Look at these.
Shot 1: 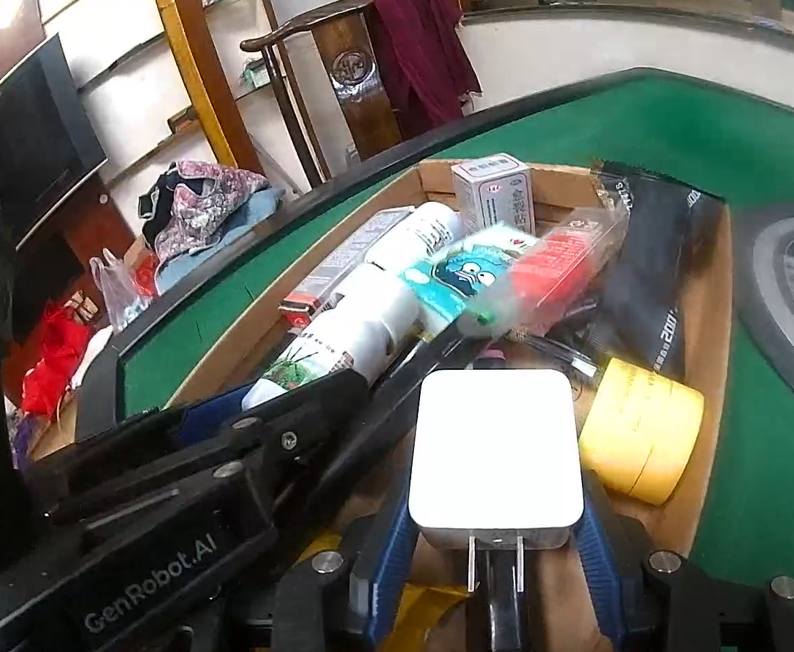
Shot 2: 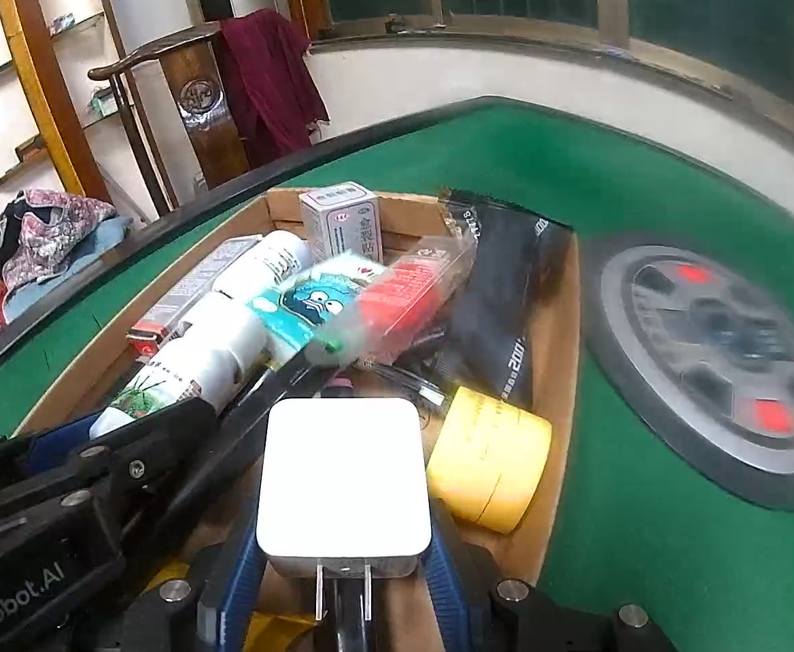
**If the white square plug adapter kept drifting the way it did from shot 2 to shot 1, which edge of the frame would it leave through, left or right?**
Right

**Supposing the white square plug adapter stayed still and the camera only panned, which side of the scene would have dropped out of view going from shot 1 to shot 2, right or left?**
Left

